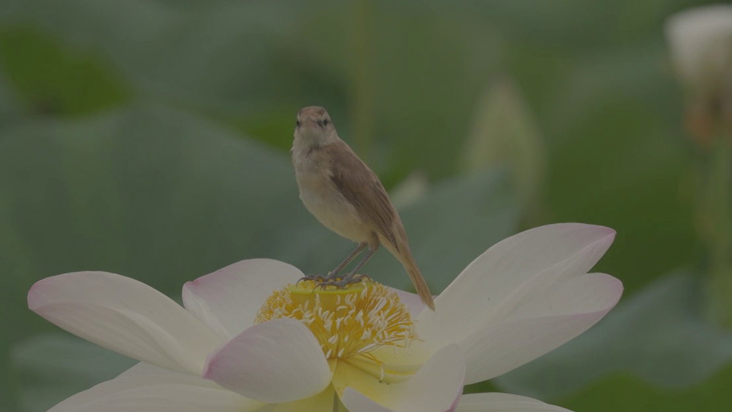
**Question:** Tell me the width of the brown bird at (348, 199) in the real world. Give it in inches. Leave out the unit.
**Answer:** 1.8

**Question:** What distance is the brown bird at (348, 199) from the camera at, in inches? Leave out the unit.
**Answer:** 37.1

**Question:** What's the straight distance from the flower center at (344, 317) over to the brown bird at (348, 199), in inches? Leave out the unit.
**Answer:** 3.5

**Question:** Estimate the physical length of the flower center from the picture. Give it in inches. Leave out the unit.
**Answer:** 3.9

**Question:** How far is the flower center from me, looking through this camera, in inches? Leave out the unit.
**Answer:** 39.0

